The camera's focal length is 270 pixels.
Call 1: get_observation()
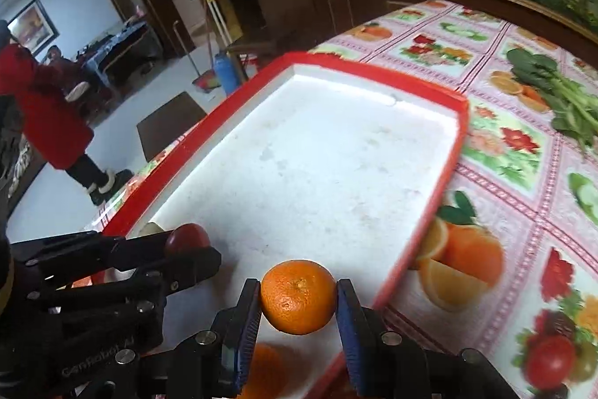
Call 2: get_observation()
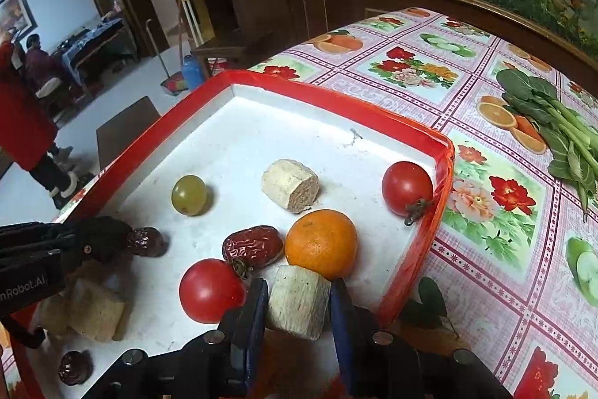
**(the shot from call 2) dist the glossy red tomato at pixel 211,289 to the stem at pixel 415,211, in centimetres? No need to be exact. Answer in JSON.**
{"answer_cm": 11}

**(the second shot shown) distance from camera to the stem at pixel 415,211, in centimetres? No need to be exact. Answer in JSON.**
{"answer_cm": 13}

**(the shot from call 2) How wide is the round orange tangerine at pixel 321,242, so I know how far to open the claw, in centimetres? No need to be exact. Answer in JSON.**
{"answer_cm": 3}

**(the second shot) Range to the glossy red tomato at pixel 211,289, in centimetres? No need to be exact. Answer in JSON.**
{"answer_cm": 11}

